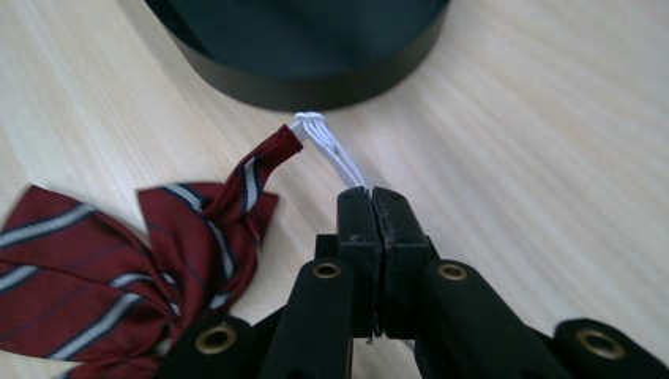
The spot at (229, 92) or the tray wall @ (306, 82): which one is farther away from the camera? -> The spot at (229, 92).
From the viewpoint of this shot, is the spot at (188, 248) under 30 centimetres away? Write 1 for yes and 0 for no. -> 1
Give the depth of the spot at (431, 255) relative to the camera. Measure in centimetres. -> About 8 centimetres.
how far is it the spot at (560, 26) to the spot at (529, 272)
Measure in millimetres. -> About 135 millimetres.
